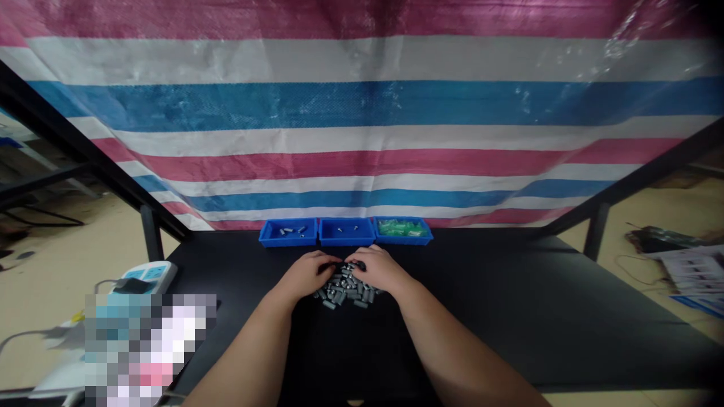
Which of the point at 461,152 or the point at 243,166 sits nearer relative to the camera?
the point at 243,166

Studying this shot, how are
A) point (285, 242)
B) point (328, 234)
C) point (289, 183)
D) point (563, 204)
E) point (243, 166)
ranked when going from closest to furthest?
point (243, 166) < point (289, 183) < point (285, 242) < point (328, 234) < point (563, 204)

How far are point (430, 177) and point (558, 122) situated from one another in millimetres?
223

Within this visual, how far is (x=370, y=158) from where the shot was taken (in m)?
0.36

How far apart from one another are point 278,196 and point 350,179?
18.6cm

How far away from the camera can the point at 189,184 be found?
0.33 meters

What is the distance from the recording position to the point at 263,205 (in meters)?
0.43

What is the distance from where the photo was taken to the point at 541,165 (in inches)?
17.52

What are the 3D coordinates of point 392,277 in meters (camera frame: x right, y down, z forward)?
(0.055, 0.182, 0.345)

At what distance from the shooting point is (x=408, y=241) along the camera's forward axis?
492 millimetres

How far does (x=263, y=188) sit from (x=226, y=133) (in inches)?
6.20

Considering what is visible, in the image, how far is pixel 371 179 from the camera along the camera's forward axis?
1.360 ft

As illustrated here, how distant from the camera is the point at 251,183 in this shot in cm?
36.0

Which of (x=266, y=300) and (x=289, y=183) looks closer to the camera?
(x=266, y=300)

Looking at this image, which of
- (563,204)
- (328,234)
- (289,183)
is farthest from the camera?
(563,204)

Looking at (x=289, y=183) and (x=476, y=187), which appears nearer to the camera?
(x=289, y=183)

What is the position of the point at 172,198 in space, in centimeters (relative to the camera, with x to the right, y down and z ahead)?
(-61.6, -2.3, 49.2)

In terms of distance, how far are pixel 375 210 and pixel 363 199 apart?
72 mm

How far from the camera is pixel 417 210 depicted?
0.53m

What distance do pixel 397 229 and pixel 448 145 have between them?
0.922ft

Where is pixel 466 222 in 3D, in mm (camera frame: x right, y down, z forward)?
(330, 80, 636)

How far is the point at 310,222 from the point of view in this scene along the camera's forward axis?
526mm

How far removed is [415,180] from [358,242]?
0.825 ft
